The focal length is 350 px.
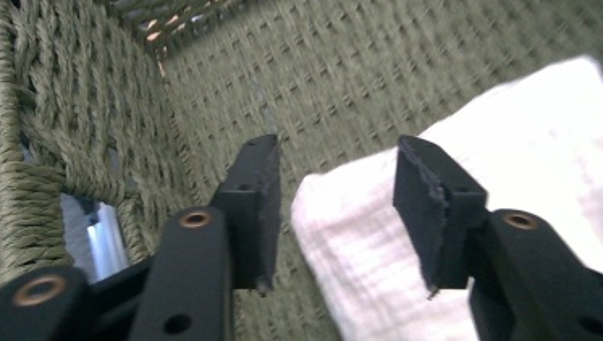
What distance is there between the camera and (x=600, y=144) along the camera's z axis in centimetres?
12.2

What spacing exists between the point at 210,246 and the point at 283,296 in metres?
0.122

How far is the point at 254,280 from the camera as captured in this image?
8.2 centimetres

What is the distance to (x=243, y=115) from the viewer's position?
0.714 feet

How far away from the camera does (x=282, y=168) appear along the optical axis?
0.200 m

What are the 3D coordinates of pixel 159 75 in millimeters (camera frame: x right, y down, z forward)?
(-97, -65, 244)

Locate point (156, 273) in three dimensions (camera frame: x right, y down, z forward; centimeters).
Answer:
(-2.5, 1.8, 6.1)

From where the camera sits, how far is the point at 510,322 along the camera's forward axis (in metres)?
0.063

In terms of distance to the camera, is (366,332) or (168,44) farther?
(168,44)

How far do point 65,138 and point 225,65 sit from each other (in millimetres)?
126

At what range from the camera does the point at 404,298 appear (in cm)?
14.1

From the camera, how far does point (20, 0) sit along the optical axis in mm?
142

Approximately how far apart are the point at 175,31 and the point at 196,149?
9.1 centimetres

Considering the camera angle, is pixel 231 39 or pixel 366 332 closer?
pixel 366 332

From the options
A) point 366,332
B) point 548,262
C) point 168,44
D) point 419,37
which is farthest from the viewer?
point 168,44

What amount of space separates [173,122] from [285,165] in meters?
0.085

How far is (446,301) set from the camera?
0.450 ft

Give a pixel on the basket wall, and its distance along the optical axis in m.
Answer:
(337, 52), 0.213 m
